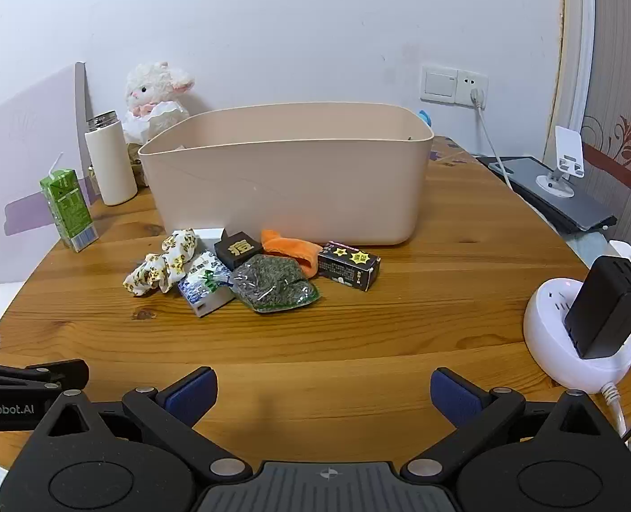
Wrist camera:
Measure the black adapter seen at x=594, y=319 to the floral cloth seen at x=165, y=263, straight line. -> 347mm
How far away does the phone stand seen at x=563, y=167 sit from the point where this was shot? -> 530mm
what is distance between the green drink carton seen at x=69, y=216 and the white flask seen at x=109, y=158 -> 140mm
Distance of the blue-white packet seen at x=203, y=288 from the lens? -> 271mm
